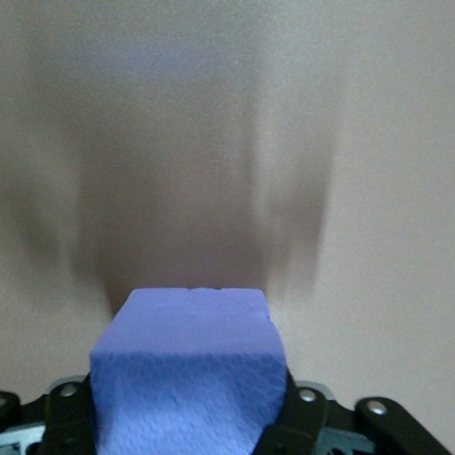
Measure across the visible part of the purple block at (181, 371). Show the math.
Actual span ≈ 5.9 cm
Opposite edges: (91, 371), (285, 371)
Span in the image = 285 − 91 = 194 px
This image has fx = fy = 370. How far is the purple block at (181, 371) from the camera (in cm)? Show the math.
Depth = focal length × actual span / span in the image = 370 × 5.9 / 194 = 11.3 cm
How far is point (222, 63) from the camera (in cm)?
13.7
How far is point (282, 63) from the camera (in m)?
0.138
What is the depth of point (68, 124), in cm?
14.2
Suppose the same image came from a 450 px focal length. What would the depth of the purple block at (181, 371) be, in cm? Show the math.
Depth = focal length × actual span / span in the image = 450 × 5.9 / 194 = 13.7 cm
